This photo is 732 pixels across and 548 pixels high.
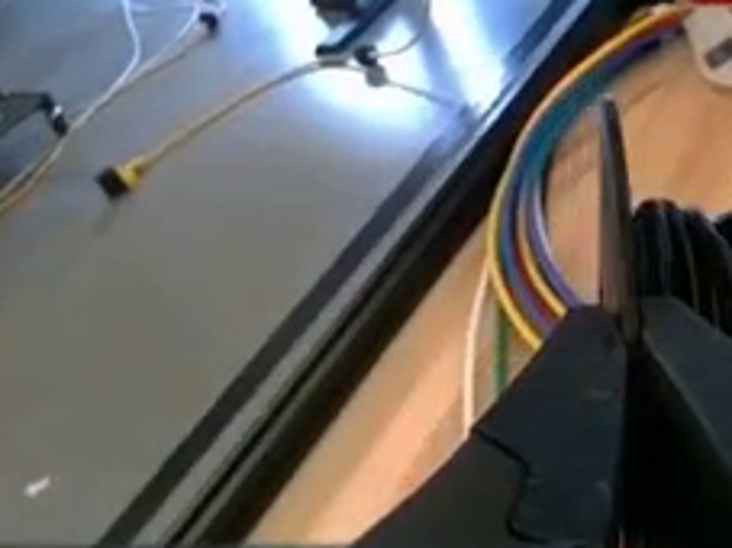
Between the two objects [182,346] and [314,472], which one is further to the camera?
[182,346]

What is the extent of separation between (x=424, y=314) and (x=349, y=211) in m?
1.807

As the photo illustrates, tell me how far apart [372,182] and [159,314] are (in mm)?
535

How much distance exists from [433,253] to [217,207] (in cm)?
209.4

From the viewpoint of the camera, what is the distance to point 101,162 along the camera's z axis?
3.093m

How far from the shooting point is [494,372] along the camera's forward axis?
1.494 ft

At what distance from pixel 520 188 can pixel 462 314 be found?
7.7 cm

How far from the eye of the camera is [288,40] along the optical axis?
10.540 ft

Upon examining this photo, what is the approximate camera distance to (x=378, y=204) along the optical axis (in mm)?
2282

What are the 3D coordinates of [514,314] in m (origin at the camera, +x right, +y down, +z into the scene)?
(0.067, 0.018, 0.466)

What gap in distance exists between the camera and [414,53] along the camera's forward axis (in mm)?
2781

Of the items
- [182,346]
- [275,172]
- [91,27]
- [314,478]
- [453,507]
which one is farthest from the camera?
[91,27]

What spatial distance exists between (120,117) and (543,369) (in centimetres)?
331.7

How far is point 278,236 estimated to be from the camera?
2360 mm

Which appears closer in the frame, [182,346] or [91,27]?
[182,346]

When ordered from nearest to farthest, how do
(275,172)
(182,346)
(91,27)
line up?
(182,346), (275,172), (91,27)

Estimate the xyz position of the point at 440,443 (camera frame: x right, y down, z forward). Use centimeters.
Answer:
(3.3, 7.0, 44.4)

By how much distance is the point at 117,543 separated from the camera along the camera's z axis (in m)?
1.830

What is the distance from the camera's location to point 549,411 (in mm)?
78

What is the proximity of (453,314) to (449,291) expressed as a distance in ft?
0.058

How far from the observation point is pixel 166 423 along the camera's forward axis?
2.021 meters

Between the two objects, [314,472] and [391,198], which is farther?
[391,198]

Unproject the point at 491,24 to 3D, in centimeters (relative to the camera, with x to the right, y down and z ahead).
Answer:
(33.6, -66.4, 271.8)
